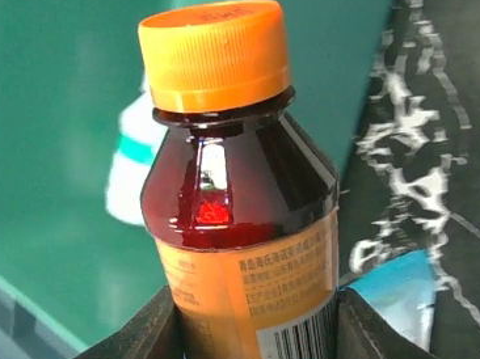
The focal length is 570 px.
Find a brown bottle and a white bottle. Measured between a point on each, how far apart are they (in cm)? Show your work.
Brown bottle: pixel (240, 191), depth ≈ 10.5 cm
White bottle: pixel (125, 176), depth ≈ 34.2 cm
Difference in the image plane ≈ 8.4 cm
Depth difference = 34.2 - 10.5 = 23.7 cm
Total distance = √(difference in the image plane² + depth difference²) = √(8.4² + 23.7²) = 25.1 cm
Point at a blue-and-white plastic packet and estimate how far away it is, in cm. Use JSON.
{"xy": [395, 287], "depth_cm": 28.5}
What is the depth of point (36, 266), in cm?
31.6
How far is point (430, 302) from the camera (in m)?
0.286
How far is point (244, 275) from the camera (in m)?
0.110
